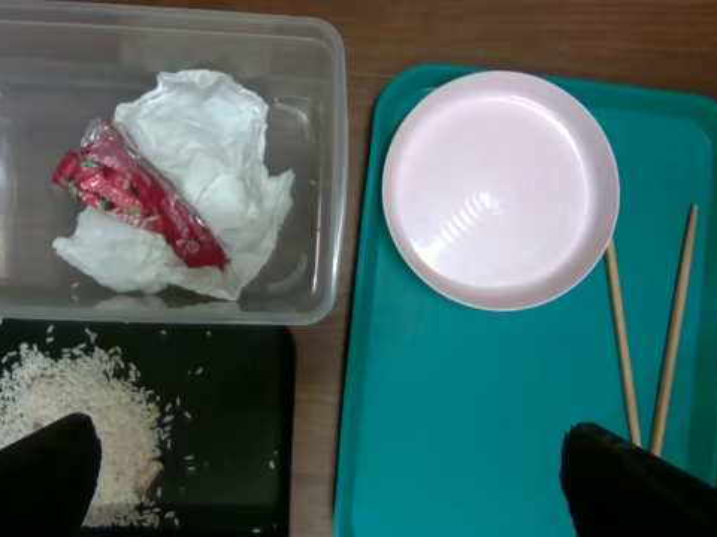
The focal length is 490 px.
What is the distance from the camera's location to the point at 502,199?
1.309ft

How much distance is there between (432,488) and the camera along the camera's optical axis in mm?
393

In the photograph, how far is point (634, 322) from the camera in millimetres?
411

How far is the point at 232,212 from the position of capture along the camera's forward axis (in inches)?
13.95

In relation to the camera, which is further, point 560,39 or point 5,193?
point 560,39

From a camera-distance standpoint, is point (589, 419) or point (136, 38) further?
point (589, 419)

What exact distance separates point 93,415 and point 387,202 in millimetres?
284

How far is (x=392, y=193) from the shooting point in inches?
14.99

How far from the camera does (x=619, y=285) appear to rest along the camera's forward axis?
407mm

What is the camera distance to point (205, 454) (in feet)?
1.233

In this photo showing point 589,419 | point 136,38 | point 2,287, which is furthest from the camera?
point 589,419

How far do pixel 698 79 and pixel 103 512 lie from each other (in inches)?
23.77

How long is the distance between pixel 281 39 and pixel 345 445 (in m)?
0.295

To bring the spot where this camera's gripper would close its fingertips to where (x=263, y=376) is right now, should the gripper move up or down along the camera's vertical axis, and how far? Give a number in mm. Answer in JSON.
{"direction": "down", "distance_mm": 52}

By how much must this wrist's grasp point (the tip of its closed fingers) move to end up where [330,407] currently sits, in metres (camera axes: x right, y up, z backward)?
(-0.017, -0.078, -0.293)

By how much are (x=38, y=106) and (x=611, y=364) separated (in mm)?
507

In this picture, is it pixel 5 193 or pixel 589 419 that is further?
pixel 589 419

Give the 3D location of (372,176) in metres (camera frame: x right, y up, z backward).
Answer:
(0.011, 0.073, -0.386)

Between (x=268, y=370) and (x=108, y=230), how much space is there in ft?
0.532

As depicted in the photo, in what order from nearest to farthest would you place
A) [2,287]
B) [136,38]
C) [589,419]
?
[136,38] < [2,287] < [589,419]

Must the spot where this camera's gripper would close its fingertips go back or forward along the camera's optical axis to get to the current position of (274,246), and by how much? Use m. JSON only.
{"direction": "forward", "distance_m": 0.269}

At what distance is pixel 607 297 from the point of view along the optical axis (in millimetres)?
409

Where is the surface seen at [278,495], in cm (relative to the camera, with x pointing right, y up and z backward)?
(-6.4, -18.0, -38.0)

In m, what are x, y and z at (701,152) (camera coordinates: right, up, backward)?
(0.287, 0.097, -0.420)

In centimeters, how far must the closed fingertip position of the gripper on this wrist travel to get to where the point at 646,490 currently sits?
5.3

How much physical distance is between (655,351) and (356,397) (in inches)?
9.86

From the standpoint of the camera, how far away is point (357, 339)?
0.385 meters
